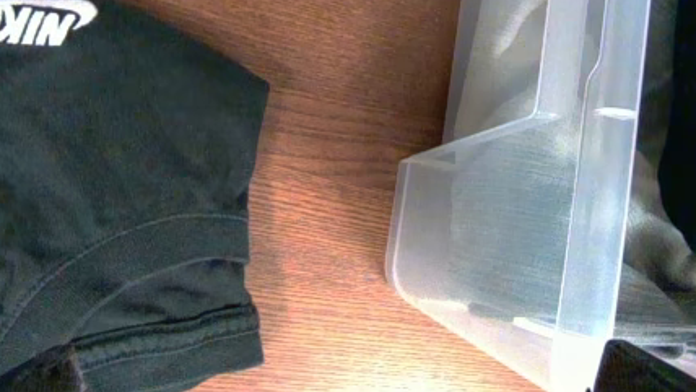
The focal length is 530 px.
What's the distance from the claw tips to the black Nike shirt located at <2, 184>?
138 millimetres
